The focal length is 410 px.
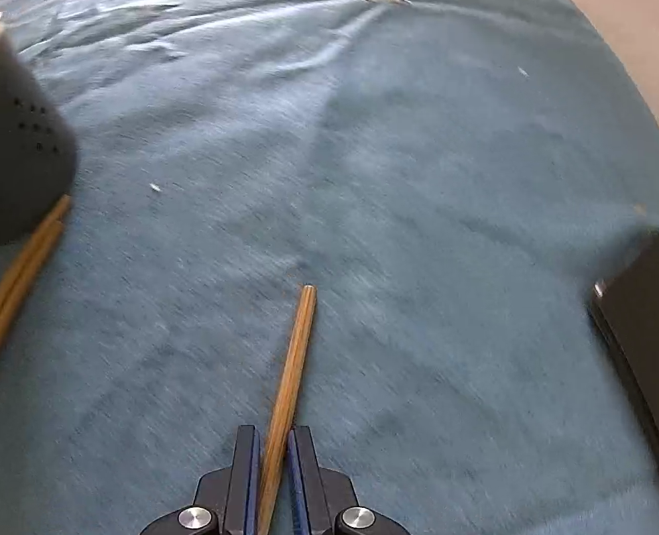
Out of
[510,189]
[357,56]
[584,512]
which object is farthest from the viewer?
[357,56]

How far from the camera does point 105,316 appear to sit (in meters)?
0.133

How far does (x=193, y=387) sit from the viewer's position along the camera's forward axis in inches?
4.94

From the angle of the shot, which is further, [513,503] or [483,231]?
[483,231]

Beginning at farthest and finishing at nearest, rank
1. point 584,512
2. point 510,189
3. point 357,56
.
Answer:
point 357,56 → point 510,189 → point 584,512

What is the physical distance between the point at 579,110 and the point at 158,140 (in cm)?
22.4

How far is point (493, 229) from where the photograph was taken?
0.155 meters

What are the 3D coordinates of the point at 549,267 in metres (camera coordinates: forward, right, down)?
(0.151, 0.091, -0.003)

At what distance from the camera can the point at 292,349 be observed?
130mm

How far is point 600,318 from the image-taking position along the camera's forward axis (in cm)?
14.0

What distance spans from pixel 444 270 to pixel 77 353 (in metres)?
0.140

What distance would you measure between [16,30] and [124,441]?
1.093ft

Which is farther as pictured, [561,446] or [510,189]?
[510,189]

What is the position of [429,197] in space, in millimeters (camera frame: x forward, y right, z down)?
(158, 40, -29)

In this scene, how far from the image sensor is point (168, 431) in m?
0.119

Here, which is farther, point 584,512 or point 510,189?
point 510,189

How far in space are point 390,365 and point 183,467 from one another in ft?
0.252

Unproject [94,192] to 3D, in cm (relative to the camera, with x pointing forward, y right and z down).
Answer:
(15.4, -9.9, -3.6)

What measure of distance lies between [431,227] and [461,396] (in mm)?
63

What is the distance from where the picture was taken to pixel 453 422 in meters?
0.126

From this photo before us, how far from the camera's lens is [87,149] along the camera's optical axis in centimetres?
16.3

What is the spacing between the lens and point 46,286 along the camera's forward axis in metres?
0.136

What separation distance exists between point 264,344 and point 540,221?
12.5 cm
